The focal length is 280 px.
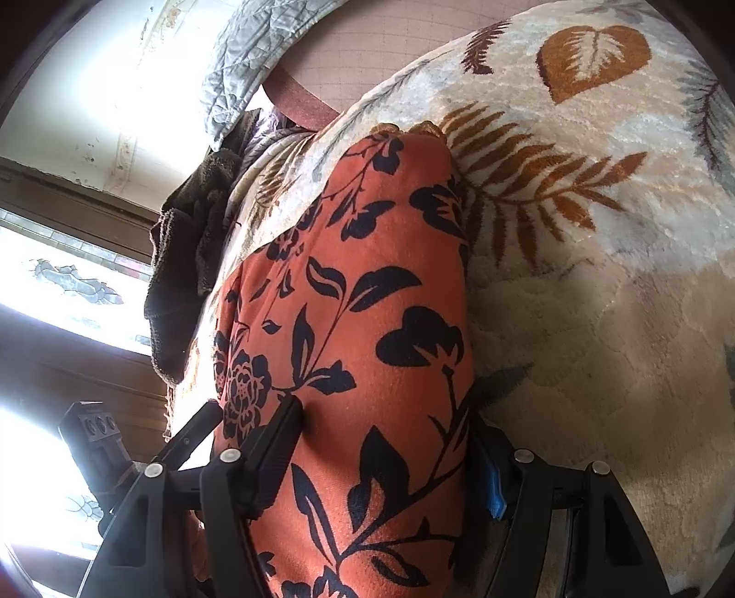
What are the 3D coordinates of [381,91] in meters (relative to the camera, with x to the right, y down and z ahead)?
(0.011, -0.314, 0.286)

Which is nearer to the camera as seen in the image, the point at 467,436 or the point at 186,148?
the point at 467,436

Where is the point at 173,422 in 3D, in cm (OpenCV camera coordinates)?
(-46.9, 23.3, 51.5)

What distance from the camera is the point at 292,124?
1.520 feet

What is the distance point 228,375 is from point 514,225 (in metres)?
0.215

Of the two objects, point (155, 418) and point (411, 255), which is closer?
point (411, 255)

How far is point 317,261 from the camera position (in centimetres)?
14.3

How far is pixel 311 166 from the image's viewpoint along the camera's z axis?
34.3 centimetres

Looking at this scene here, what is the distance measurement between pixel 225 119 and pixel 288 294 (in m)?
0.451

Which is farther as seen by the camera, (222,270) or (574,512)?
(222,270)

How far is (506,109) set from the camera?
0.462 ft

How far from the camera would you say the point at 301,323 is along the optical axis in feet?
0.461

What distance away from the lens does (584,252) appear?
0.093 meters

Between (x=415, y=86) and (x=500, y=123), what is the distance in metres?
0.154

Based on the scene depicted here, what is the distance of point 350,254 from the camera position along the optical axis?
0.398 feet

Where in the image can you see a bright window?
(69, 285)

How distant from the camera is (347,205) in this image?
13.5cm

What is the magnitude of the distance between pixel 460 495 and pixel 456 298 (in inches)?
2.81

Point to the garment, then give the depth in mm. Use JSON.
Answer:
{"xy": [359, 285], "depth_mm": 112}
